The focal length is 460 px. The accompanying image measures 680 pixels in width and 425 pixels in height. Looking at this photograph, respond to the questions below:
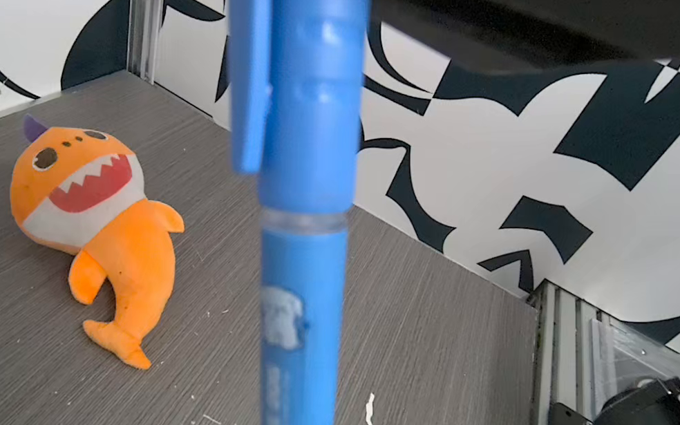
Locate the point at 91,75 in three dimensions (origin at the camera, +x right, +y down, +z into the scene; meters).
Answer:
(-0.401, -0.206, 0.713)

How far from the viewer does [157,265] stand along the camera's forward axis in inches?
16.09

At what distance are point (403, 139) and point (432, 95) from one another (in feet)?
0.238

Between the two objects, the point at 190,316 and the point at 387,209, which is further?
the point at 387,209

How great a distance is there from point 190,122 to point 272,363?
687mm

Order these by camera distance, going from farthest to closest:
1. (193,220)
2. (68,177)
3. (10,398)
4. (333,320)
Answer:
(193,220) → (68,177) → (10,398) → (333,320)

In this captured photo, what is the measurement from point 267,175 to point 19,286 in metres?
0.449

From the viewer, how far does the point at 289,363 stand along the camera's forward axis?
0.060m

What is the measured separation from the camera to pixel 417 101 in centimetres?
66.1

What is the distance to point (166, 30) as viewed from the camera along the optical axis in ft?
2.490

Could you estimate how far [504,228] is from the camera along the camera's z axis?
2.276 feet

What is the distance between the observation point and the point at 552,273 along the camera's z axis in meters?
0.697

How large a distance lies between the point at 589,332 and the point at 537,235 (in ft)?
0.441

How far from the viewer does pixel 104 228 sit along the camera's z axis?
397mm

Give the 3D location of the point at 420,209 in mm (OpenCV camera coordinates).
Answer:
(118, -3, 725)

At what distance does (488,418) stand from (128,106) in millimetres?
609

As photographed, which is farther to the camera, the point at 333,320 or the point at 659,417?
the point at 659,417

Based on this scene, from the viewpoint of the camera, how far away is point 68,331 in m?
0.381

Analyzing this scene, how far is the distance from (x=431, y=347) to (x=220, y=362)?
0.790 feet

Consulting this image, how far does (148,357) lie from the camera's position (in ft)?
1.283

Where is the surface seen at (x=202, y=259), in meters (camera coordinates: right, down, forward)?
(-0.154, 0.049, 0.501)

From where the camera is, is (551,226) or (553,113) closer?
(553,113)

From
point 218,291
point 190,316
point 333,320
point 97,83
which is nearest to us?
point 333,320
